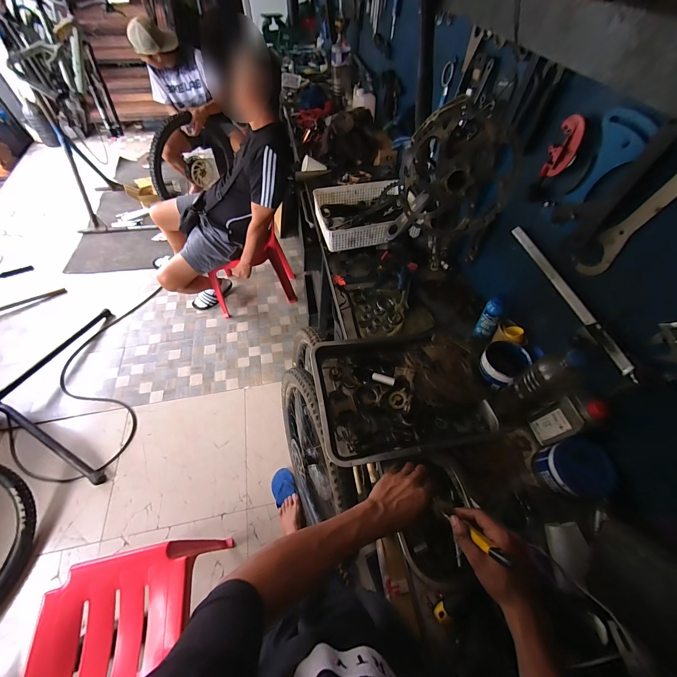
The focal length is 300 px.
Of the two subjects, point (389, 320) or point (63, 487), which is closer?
point (389, 320)

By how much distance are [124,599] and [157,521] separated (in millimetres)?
487

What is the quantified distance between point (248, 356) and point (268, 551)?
1.479 m

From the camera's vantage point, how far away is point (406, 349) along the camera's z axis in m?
0.779

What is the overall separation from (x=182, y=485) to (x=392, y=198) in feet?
4.952

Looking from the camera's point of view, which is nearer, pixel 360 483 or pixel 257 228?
pixel 360 483

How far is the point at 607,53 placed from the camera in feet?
0.922

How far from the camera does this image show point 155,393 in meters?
1.623

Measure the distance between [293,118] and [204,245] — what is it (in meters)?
0.856

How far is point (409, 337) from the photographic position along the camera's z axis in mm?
774

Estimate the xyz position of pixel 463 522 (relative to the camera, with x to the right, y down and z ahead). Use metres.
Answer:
(0.202, 0.296, 0.477)

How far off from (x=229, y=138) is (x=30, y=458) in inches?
94.54

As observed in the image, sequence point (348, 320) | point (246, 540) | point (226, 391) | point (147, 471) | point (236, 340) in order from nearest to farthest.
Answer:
point (348, 320) → point (246, 540) → point (147, 471) → point (226, 391) → point (236, 340)

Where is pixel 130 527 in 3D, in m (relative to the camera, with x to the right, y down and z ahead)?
(-0.894, 0.814, 1.277)

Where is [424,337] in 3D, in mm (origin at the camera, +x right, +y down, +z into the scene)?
(222, -2, 758)

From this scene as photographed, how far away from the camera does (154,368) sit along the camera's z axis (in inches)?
67.56

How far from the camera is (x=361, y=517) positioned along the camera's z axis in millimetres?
461

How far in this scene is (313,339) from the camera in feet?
3.498

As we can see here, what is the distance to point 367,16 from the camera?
4.466ft

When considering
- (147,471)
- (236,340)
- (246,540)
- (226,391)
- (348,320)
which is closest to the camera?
(348,320)

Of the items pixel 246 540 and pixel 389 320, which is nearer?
pixel 389 320

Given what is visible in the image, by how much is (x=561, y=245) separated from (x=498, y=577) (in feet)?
1.943

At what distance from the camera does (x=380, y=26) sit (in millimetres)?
1221
